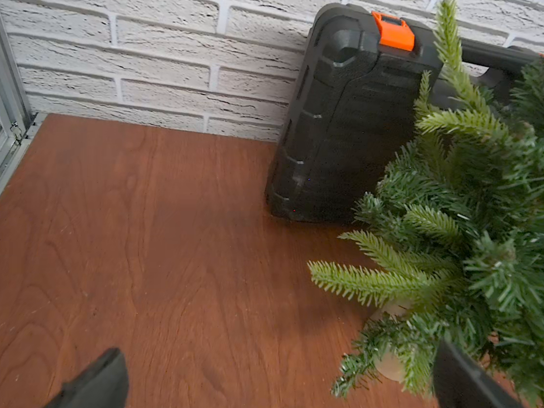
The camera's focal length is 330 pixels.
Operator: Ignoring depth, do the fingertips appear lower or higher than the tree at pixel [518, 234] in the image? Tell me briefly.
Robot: In the image, the fingertips appear lower than the tree at pixel [518, 234].
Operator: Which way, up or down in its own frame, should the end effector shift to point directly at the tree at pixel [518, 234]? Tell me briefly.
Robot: Move the gripper down.
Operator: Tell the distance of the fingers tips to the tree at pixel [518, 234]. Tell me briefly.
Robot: That's about 21.6 centimetres.
